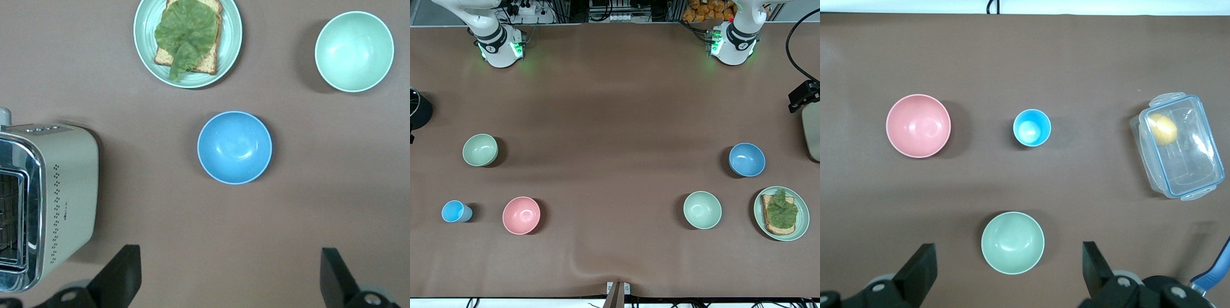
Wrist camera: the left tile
Hey, how wide's the blue bowl located at (233, 147)? Use a full sentence.
Answer: The blue bowl located at (233, 147) measures 0.139 metres across.
